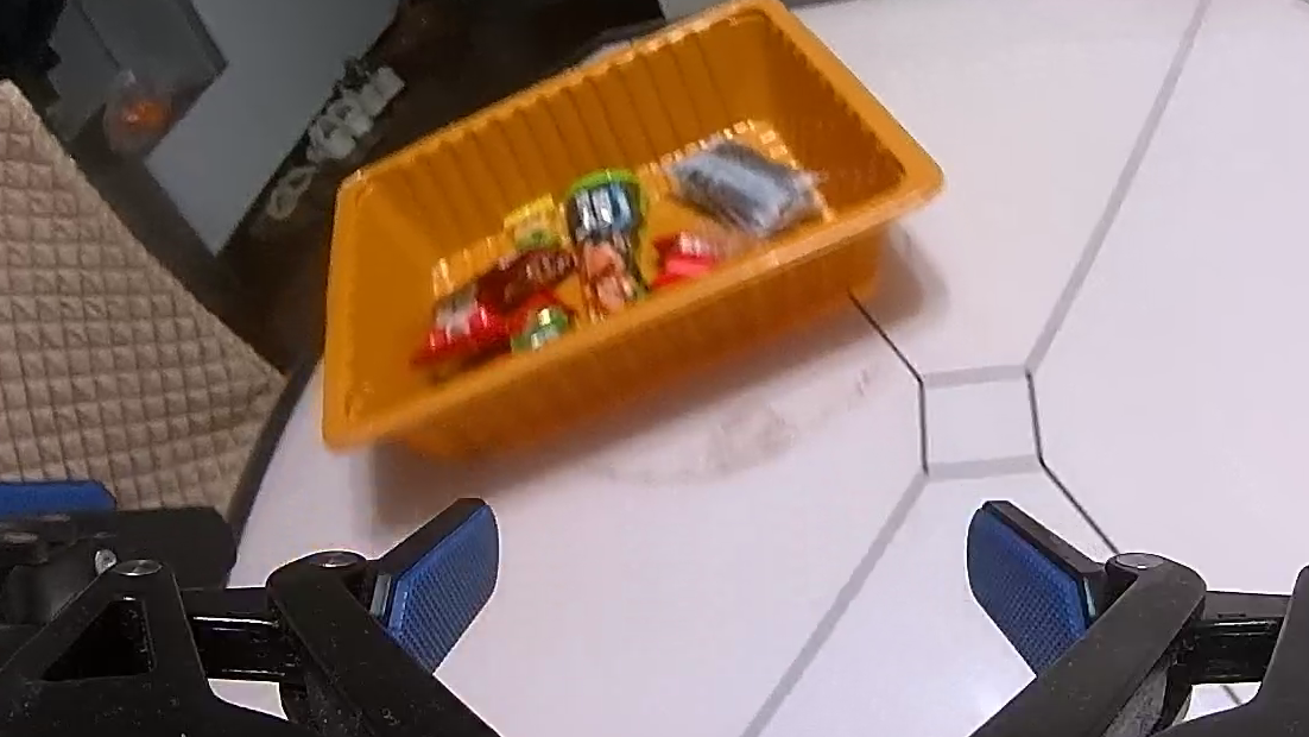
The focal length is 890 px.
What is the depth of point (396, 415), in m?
0.333
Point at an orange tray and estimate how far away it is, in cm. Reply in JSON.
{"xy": [422, 221], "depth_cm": 49.7}
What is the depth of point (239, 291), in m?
2.031
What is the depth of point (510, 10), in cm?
267.9
